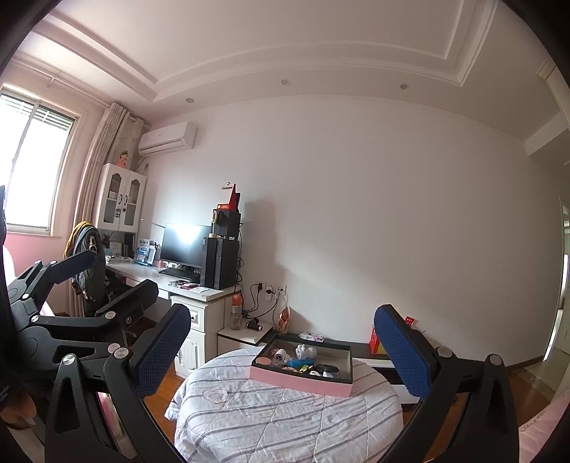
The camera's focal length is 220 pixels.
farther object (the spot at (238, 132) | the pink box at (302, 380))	The spot at (238, 132)
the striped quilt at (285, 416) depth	0.4 meters
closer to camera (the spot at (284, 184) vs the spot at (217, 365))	The spot at (217, 365)
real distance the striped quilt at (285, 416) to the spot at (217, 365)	0.3 meters
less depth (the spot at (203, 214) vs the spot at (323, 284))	The spot at (323, 284)
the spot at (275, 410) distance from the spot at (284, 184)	1.6 meters
